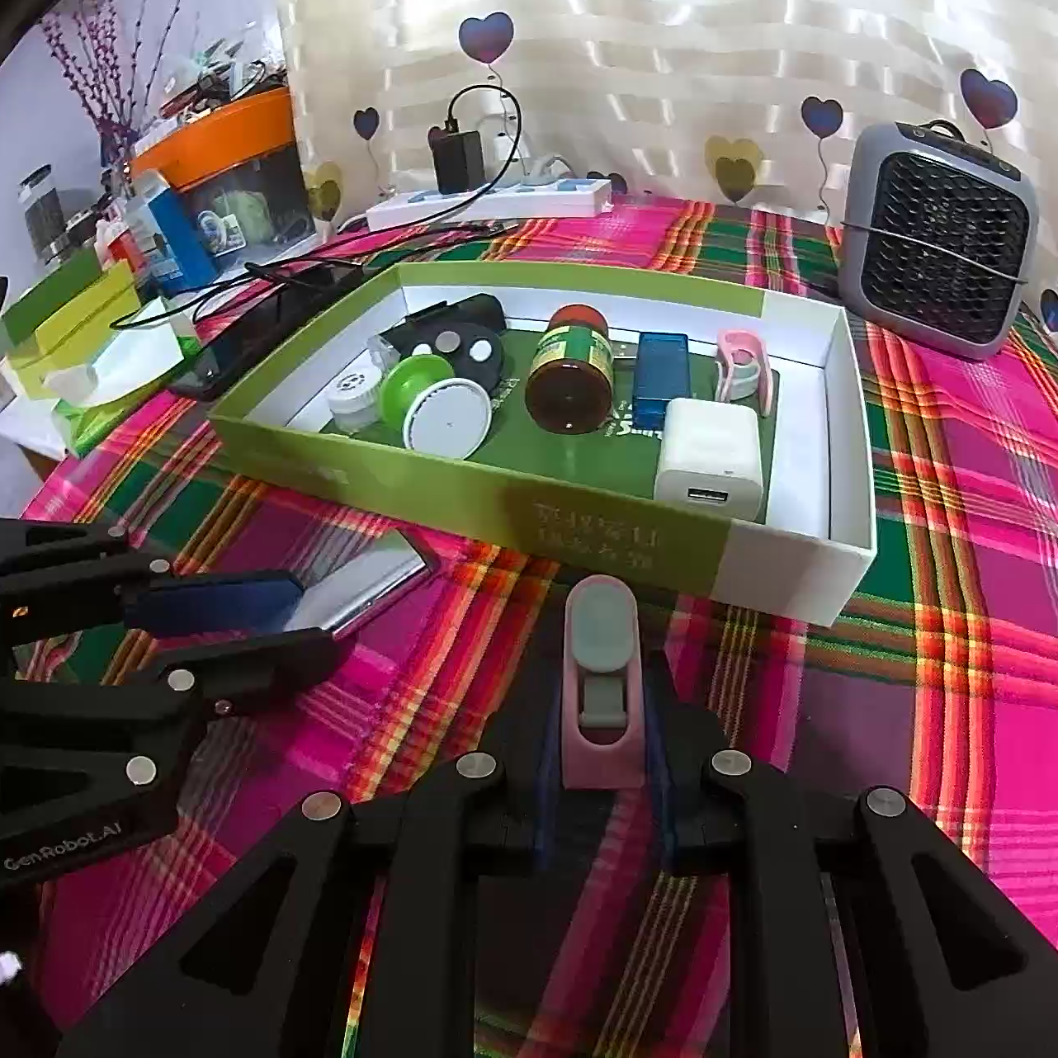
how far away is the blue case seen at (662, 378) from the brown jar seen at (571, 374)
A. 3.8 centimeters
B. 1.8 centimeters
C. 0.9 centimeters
A
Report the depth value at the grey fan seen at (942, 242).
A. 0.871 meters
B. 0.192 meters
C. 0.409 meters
B
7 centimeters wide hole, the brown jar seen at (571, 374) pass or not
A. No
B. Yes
B
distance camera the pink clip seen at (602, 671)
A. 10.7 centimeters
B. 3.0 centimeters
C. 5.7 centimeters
A
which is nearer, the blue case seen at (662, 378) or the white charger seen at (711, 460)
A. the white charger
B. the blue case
A
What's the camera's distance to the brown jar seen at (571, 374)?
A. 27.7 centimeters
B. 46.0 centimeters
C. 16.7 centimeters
C
